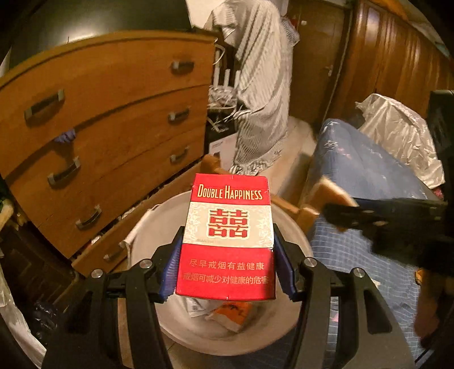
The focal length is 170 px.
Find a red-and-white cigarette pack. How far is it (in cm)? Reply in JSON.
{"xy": [226, 257], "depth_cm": 8.6}
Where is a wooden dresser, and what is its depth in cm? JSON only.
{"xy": [131, 94], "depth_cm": 34.6}
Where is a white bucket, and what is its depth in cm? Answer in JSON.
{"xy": [276, 317], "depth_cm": 19.4}
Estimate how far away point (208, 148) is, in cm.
81.4
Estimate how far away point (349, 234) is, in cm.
27.2
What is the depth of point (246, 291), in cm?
7.7
